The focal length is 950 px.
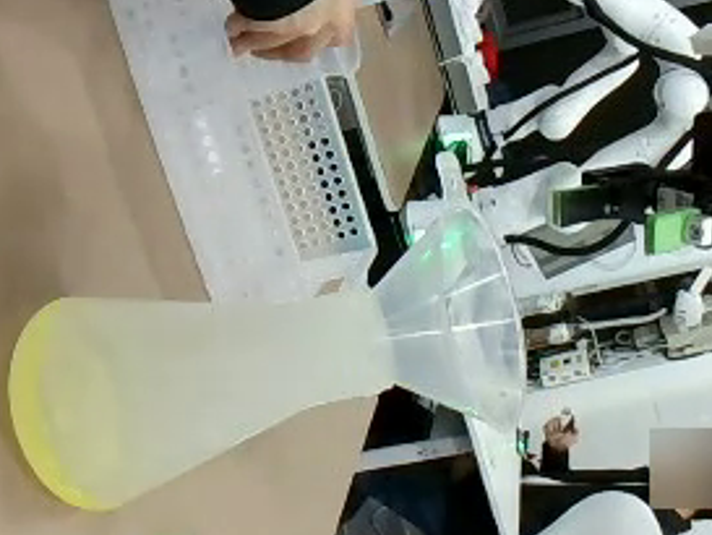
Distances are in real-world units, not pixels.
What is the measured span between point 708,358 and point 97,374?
4835 millimetres

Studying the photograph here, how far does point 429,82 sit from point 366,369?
2.28 m

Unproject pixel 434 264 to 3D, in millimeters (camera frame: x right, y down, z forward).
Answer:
(33, -1, 396)

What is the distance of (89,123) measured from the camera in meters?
0.54

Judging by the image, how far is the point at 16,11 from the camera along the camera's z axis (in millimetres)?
483

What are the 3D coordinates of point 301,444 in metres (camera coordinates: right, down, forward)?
(-0.045, 0.141, 0.748)

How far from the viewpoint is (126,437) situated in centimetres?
41.9

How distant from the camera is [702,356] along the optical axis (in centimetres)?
483.6

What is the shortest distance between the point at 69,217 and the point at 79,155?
1.78 inches

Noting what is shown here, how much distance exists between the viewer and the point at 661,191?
54.8 cm

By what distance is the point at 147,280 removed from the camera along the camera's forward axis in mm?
569

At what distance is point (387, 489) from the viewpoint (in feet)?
8.09

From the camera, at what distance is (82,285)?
0.49 meters

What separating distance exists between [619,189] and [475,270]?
0.629ft

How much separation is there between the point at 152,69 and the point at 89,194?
12.2cm

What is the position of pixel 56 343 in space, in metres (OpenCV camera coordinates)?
(-0.138, 0.034, 0.419)

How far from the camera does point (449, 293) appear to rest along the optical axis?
39.1cm
